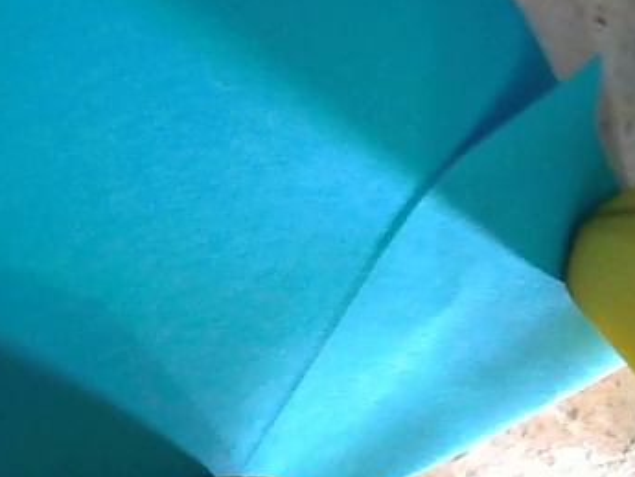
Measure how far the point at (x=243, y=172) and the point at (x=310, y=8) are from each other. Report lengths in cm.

2.1 cm

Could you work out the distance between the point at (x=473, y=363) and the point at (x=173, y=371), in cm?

5.7 cm

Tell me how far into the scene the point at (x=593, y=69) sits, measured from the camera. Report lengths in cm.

12.9 cm

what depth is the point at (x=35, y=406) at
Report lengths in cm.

7.2 cm

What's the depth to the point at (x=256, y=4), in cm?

8.2 cm

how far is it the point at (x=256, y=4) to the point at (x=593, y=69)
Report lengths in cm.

7.1 cm

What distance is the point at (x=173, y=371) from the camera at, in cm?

8.3 cm

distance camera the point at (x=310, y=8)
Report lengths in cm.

8.7 cm

